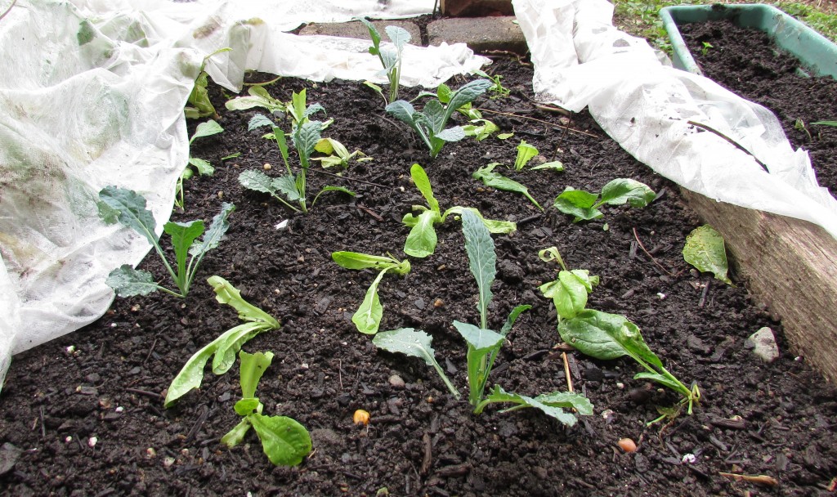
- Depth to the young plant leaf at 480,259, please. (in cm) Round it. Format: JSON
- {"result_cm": 66}
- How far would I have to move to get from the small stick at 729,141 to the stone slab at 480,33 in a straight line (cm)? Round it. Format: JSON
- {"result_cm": 61}
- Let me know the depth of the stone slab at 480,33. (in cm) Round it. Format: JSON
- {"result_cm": 129}
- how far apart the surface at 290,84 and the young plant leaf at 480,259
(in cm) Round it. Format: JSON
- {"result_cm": 63}
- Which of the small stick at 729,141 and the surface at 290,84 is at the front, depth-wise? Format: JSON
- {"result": "small stick at 729,141"}
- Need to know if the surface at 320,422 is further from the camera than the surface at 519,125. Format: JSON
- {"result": false}
